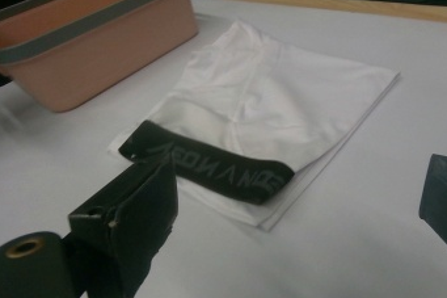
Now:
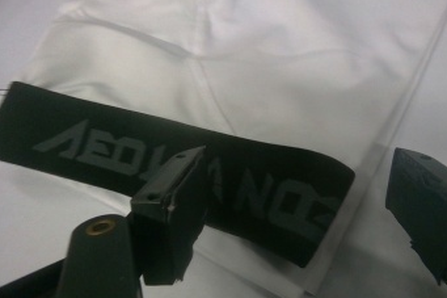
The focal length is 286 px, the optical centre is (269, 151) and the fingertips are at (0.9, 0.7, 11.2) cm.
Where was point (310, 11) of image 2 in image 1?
[295, 109]
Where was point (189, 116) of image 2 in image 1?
[224, 146]
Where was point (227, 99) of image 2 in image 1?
[245, 141]
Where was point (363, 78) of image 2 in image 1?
[312, 139]
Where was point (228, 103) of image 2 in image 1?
[245, 143]
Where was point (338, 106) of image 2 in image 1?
[296, 149]
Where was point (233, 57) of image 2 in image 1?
[252, 124]
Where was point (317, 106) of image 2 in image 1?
[286, 148]
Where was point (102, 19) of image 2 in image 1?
[191, 100]
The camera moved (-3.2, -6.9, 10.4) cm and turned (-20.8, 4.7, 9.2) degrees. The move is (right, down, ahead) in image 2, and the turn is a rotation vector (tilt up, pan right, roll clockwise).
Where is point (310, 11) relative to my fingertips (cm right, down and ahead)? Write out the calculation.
Same point in image 1: (295, 109)
Lens distortion: small
With the camera's turn undone = (295, 109) rotated by (20.8, -4.7, -9.2) degrees = (256, -10)
Shift in x = 256 - 310 = -54 px
Pixels from centre = 256 - 269 = -13 px
Depth = (focal length × move right - pixels from centre × move ahead) / shift = (286 × (-3.2) - (-13) × 10.4) / (-54) = (-915.2 - (-135.2)) / (-54) = -780 / (-54) = 14.4 cm
Right of the camera = (x - centre x) × depth / focal length = (310 - 269) × 14.4 / 286 = 2.1 cm
Down from the camera = (y - centre y) × depth / focal length = (11 - 151) × 14.4 / 286 = -7.0 cm
Offset = (right, down, depth) - fingertips = (2.1, -7.0, 14.4) - (0.9, 0.7, 11.2) = (1.2, -7.7, 3.2) cm
Is that point where the fingertips would close? no
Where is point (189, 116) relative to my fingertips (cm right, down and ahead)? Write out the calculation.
Same point in image 1: (224, 146)
Lens distortion: small
With the camera's turn undone = (224, 146) rotated by (20.8, -4.7, -9.2) degrees = (186, 46)
Shift in y = 46 - 116 = -70 px
Pixels from centre = 46 - 151 = -105 px
Depth = (focal length × move down - pixels from centre × move ahead) / shift = (286 × (-6.9) - (-105) × 10.4) / (-70) = (-1973.4 - (-1092)) / (-70) = -881.4 / (-70) = 12.6 cm
Right of the camera = (x - centre x) × depth / focal length = (189 - 269) × 12.6 / 286 = -3.5 cm
Down from the camera = (y - centre y) × depth / focal length = (116 - 151) × 12.6 / 286 = -1.5 cm
Offset = (right, down, depth) - fingertips = (-3.5, -1.5, 12.6) - (0.9, 0.7, 11.2) = (-4.4, -2.2, 1.4) cm
Is that point where the fingertips would close? no
